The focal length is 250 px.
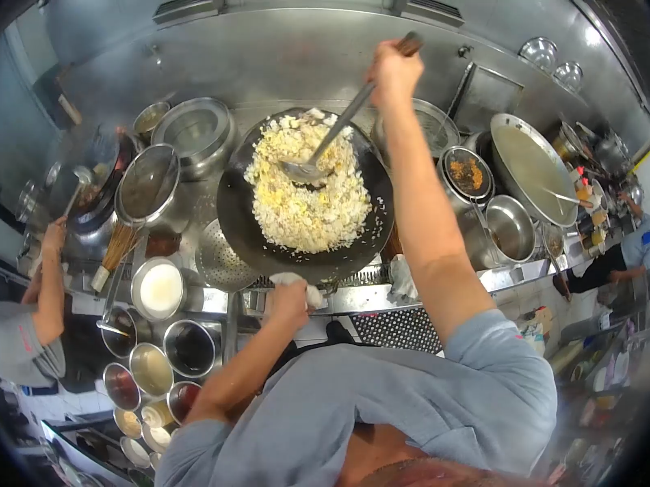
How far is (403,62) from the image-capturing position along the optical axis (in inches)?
10.32

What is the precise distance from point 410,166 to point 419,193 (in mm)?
38

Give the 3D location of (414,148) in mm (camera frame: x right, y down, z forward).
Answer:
(119, -123, 299)

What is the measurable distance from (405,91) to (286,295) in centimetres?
39.5

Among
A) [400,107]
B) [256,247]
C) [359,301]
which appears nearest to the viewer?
[400,107]

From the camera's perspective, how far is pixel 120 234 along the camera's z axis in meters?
0.650

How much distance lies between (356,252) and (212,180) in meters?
0.623

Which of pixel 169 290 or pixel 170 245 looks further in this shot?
pixel 170 245

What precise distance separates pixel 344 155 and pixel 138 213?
1.979 ft

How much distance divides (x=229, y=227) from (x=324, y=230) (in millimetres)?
241

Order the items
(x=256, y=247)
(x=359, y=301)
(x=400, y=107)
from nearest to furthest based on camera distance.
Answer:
(x=400, y=107), (x=256, y=247), (x=359, y=301)

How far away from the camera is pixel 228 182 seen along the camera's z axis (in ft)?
1.940

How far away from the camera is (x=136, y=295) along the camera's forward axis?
56.4cm

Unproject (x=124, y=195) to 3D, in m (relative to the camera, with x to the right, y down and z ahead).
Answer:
(-0.600, -0.126, 0.556)

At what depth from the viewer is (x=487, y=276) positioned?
75.3 centimetres

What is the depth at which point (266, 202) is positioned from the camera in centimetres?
64.8

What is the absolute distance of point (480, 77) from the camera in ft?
2.483

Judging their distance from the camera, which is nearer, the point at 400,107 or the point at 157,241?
the point at 400,107

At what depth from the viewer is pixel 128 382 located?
501 mm

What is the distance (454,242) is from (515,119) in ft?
3.371

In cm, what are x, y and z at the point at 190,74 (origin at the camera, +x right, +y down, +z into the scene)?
(-55.1, -67.0, 72.9)

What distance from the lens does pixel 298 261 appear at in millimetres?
610
